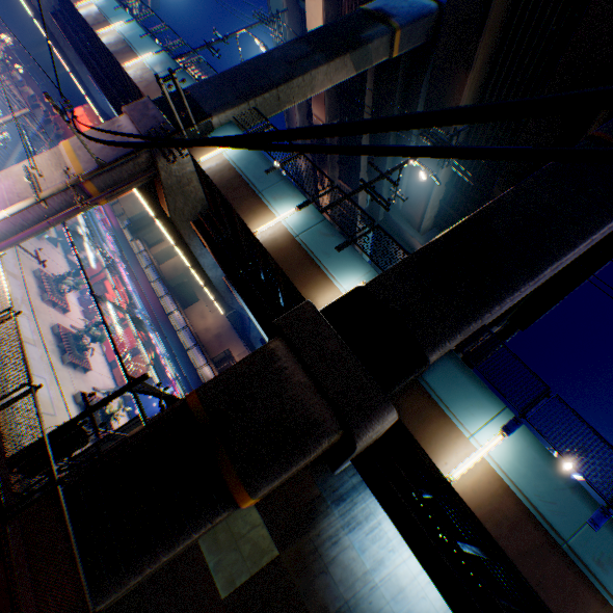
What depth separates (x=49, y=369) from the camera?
24.1 metres

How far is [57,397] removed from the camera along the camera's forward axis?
75.6 feet

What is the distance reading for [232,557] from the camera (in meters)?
15.3

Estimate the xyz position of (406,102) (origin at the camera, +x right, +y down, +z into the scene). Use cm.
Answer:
(660, -1340, 2189)

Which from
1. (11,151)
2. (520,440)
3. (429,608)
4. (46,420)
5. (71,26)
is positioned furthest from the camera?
(11,151)

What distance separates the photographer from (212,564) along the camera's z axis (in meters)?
15.2

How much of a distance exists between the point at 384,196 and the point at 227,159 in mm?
18454

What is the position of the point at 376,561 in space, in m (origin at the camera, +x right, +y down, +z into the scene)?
(3.14, 11.38, 14.70)

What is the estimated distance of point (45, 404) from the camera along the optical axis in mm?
21454

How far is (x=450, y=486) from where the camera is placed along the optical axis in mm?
8467

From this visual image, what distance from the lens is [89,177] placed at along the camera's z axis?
1040 cm

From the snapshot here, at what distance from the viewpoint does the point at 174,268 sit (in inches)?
2535

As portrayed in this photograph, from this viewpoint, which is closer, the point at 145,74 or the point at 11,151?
the point at 145,74

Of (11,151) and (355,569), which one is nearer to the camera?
(355,569)

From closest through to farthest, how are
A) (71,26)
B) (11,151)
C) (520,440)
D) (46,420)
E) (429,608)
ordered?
1. (520,440)
2. (429,608)
3. (46,420)
4. (71,26)
5. (11,151)

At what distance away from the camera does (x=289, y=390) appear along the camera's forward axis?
897cm

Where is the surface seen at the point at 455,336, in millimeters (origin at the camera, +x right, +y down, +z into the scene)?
(4223, 838, 9357)

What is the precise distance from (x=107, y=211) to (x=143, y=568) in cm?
4617

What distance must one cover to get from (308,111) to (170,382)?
1207 inches

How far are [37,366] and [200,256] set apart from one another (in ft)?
47.5

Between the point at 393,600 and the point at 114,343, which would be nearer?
the point at 393,600

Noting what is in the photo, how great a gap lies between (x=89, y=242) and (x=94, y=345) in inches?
471

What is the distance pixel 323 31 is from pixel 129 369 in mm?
31603
